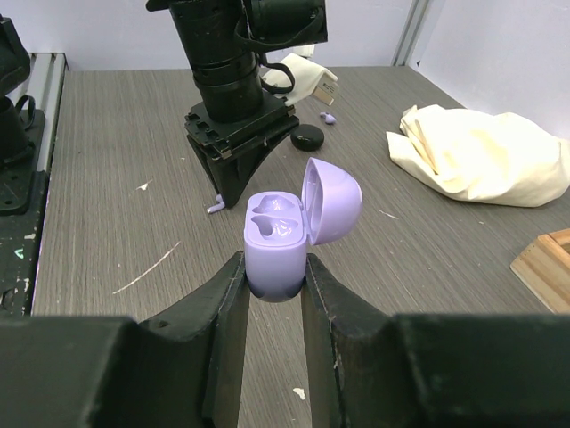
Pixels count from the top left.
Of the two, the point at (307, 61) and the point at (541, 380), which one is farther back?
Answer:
The point at (307, 61)
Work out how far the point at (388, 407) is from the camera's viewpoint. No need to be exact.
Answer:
41 millimetres
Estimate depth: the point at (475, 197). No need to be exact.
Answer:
440 millimetres
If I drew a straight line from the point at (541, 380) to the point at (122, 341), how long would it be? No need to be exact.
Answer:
40 millimetres
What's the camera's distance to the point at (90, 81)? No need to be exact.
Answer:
563 millimetres
